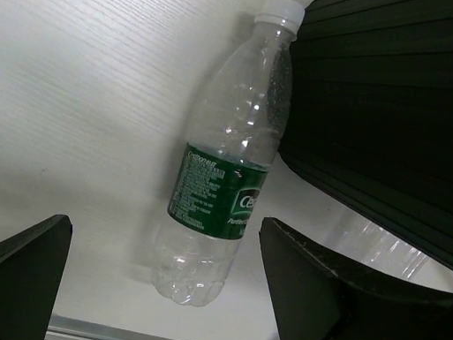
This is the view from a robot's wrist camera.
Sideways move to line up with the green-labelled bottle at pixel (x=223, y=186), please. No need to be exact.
Estimate: 4 centimeters to the right.
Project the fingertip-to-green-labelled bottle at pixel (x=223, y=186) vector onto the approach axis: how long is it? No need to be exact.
7 centimeters or so.
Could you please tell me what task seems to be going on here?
The gripper seems to be reaching for a plastic bottle lying on a pale surface.
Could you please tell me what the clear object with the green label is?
A plastic bottle
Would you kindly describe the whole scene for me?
A clear plastic bottle with a white cap and a green label lies on a pale surface with a faint wood-like grain. A large, dark, ridged object fills the upper right, with something clear and shiny below it. Dark gripper fingers show at the lower left and lower right.
